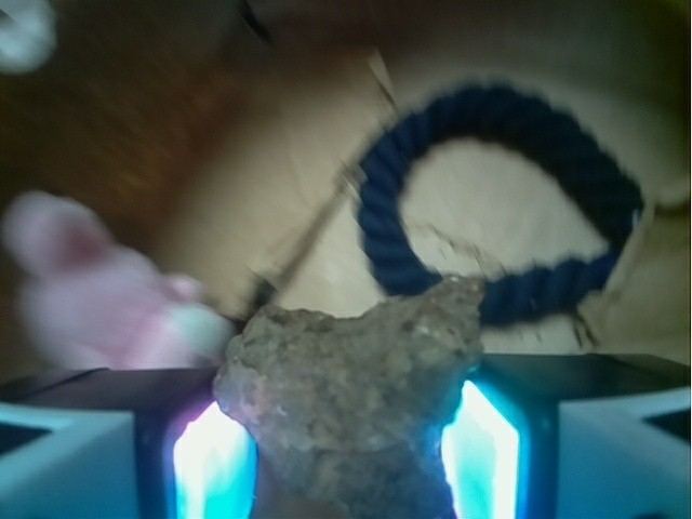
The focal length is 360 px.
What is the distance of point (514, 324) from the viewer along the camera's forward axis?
4.71 inches

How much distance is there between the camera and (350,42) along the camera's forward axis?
16.5 centimetres

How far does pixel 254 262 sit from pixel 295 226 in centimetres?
2.4

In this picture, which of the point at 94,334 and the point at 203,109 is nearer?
the point at 94,334

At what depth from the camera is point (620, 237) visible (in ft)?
0.350

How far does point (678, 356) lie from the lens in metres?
0.099

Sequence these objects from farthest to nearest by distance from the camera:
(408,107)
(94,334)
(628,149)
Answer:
(408,107) → (628,149) → (94,334)

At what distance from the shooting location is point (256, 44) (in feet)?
0.609

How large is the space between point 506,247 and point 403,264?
39 millimetres

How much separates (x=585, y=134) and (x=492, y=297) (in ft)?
0.211

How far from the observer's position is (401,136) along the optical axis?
135 mm

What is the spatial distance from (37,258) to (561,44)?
0.185 meters

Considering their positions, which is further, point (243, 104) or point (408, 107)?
point (243, 104)

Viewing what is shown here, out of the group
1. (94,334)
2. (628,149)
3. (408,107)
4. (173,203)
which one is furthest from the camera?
(173,203)

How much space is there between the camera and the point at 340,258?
5.68 inches

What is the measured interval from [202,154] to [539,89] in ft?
0.508

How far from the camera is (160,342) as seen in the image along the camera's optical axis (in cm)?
9.9

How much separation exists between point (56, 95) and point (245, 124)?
8.2cm

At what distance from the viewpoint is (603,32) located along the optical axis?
113mm

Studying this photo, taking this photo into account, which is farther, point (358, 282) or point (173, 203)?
point (173, 203)

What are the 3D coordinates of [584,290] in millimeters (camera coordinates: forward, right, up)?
(104, 78, -8)

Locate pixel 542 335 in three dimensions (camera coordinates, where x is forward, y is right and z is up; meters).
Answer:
(0.116, 0.071, -0.024)

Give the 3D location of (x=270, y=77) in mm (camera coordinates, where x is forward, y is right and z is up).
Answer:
(180, -30, 96)
